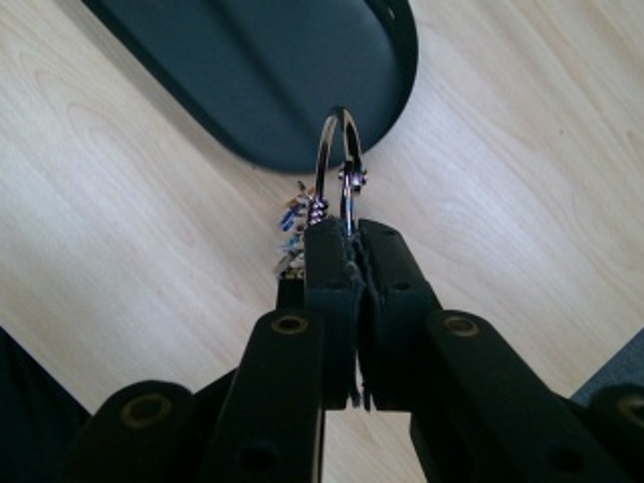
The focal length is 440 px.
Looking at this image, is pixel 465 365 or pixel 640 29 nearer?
pixel 465 365

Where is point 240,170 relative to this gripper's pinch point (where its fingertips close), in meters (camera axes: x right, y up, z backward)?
(-0.064, 0.056, -0.193)

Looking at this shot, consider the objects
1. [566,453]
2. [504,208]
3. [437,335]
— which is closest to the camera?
[566,453]

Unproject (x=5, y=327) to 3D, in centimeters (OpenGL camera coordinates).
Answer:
(-22.1, -6.0, -29.9)

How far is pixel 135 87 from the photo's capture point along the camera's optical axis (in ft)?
0.97

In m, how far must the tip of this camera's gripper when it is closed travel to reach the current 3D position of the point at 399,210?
0.21

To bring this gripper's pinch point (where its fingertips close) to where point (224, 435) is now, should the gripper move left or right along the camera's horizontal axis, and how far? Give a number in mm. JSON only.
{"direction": "left", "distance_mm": 18}

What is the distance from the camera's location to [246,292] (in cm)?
31.2

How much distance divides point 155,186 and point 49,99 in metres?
0.09

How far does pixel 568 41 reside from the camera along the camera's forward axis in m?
0.32

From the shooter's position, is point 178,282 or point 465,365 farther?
point 178,282

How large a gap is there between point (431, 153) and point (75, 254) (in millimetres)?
261

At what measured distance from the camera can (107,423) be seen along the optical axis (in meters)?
0.05

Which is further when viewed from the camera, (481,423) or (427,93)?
(427,93)

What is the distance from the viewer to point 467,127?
0.32 m

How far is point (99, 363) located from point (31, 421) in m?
0.10

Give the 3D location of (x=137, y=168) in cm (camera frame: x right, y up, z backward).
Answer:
(-12.7, 5.1, -29.9)

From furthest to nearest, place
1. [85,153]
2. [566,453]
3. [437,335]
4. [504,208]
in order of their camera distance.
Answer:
[504,208] > [85,153] > [437,335] > [566,453]

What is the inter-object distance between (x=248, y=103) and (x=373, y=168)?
0.10m

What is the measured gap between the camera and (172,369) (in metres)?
0.31

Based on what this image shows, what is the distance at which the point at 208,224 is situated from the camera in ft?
1.00

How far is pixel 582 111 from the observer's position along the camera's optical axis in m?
0.33

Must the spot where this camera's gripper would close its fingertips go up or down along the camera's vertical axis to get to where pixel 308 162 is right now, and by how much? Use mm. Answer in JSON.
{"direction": "up", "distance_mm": 62}

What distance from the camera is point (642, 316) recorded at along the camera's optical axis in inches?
13.44

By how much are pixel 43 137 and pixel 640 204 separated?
437 millimetres

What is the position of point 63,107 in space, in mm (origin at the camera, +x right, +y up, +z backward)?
(-175, 91, -291)
